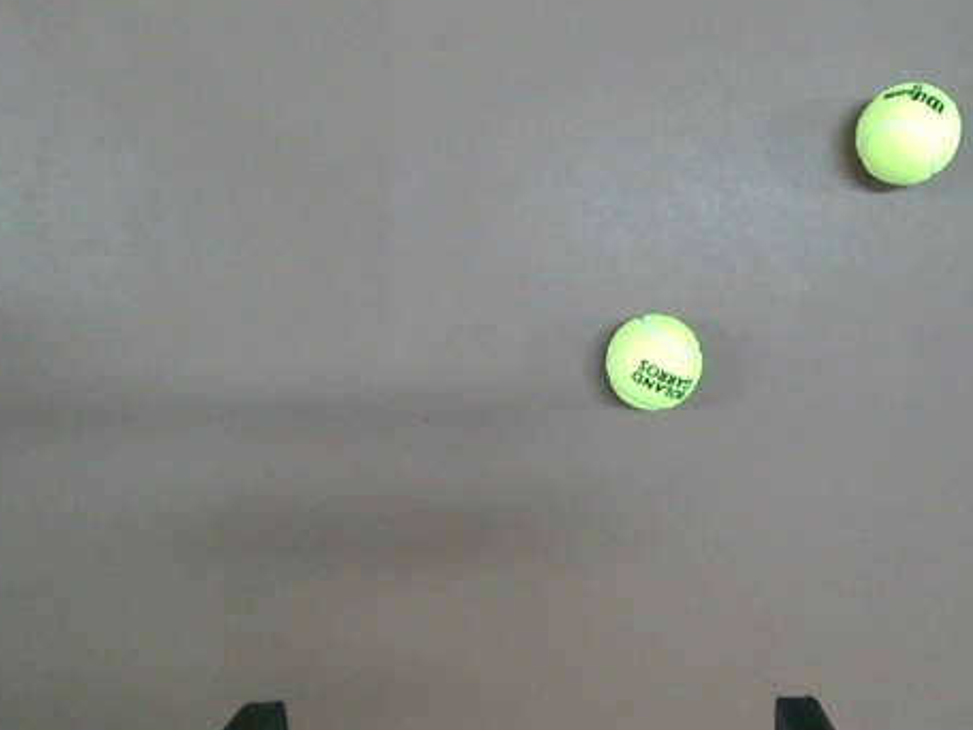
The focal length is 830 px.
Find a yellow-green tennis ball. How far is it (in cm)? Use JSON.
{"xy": [912, 120], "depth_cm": 55.7}
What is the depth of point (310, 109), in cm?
59.4
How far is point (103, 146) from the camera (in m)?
0.596
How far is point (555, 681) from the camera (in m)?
0.667
